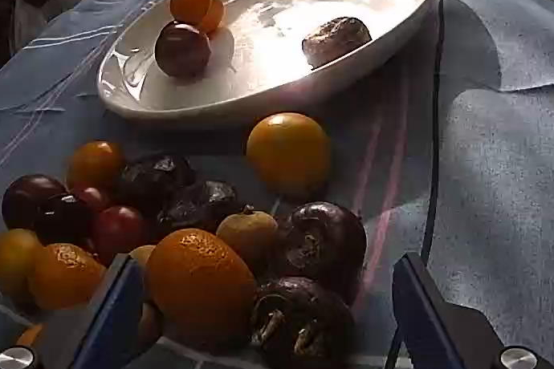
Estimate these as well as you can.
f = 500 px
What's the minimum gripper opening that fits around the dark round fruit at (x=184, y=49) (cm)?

4.1cm or so.

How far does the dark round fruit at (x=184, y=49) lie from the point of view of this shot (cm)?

I'd estimate 33.1cm.

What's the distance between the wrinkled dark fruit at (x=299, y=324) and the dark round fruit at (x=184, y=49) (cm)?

~22.9cm

